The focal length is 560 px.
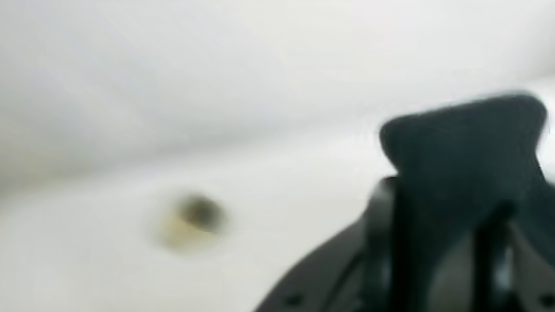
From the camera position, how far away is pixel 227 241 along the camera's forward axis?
0.542 m

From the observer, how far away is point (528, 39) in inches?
18.65

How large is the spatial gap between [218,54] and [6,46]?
0.168 metres

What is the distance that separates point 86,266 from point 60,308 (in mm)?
46

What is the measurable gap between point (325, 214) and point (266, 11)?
17.6 cm

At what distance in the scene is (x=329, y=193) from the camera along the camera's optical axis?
1.753 feet

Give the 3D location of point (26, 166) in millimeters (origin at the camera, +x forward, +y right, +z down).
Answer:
(632, -236, 16)

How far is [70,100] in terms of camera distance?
1.895ft

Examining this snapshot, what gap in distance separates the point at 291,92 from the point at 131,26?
13.6cm

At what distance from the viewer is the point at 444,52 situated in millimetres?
495

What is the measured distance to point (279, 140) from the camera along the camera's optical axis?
1.901 feet

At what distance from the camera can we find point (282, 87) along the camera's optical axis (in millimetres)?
539

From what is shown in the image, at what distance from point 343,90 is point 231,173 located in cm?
15.2

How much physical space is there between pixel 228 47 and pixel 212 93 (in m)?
0.051

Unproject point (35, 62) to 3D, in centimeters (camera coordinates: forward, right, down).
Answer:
(55.5, -19.4, -7.3)

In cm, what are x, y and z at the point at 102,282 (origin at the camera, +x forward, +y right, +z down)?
(56.7, -15.8, 12.1)

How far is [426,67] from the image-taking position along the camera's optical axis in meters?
0.506

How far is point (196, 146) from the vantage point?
59.4 centimetres
